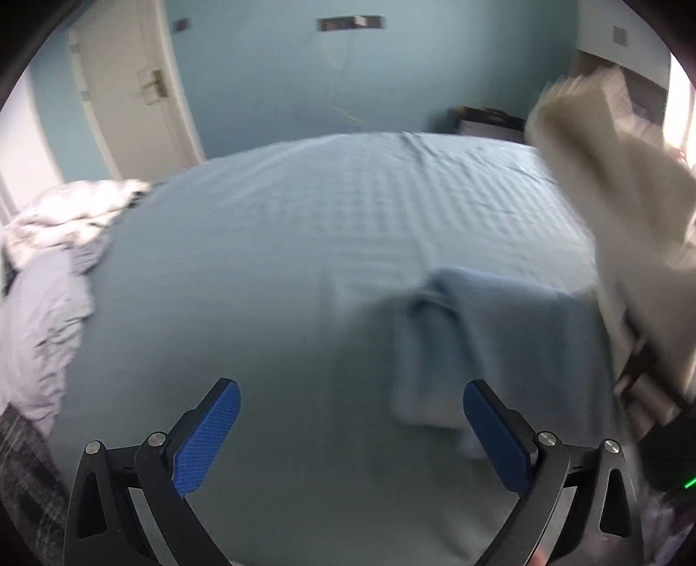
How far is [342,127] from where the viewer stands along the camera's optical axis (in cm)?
137.4

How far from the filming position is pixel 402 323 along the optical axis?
0.322m

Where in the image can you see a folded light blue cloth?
(500,340)

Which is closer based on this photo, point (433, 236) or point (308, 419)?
point (308, 419)

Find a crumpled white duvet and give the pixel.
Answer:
(48, 270)

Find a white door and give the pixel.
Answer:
(131, 87)

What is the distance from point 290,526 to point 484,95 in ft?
6.636

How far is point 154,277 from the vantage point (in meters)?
0.405

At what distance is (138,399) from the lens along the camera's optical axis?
274 millimetres

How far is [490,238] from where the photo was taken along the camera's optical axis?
1.345 feet

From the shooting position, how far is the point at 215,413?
0.091 metres

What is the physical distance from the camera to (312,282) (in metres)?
0.377

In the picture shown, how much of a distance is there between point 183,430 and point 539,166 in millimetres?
955

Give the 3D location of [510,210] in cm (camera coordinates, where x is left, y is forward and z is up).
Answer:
(-32.6, 46.2, 19.1)

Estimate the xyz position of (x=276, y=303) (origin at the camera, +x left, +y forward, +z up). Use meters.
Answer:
(0.104, 0.360, -0.001)

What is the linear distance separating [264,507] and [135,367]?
28.0cm

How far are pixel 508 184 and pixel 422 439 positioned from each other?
0.600 meters

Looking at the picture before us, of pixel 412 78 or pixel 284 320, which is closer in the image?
pixel 284 320

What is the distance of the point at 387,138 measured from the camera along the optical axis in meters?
0.681

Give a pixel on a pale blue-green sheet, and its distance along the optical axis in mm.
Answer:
[305, 227], 450 mm

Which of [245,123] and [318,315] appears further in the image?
[245,123]
